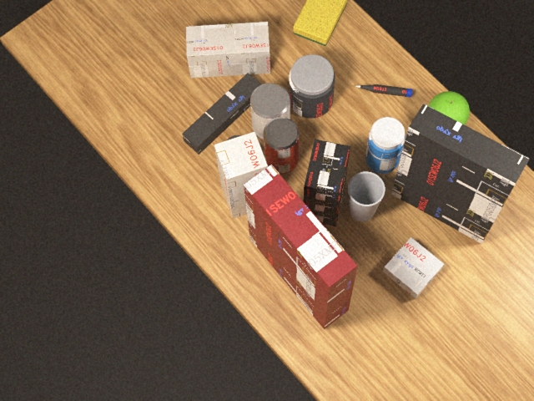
[request] please estimate depth for the can seen at x=281, y=144
[meters]
[reply] approximately 1.83 m
[request] Estimate the camera's range to point x=178, y=151. [meters]
[reply] approximately 1.96 m
[request] At what distance from the camera does the jar seen at x=311, y=86 appear in meters?
[reply] approximately 1.88 m
[request] Between the can seen at x=281, y=144 and point x=299, y=233, how far is it in meters?
[reply] approximately 0.27 m
[request] What's the depth of the box seen at x=413, y=267 in this frame in meters?
[reply] approximately 1.84 m
